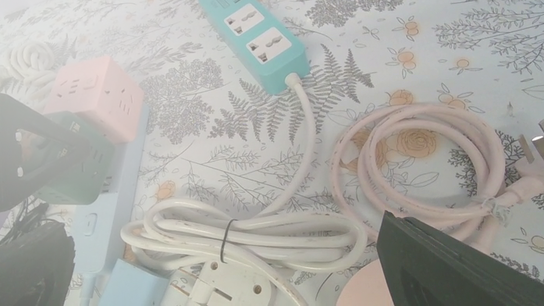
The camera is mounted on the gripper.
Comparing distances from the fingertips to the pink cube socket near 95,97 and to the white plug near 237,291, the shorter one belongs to the white plug.
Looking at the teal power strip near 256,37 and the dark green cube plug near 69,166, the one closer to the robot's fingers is the dark green cube plug.
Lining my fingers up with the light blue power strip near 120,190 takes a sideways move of 4 inches to the left.
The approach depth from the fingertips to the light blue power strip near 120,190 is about 7 inches.
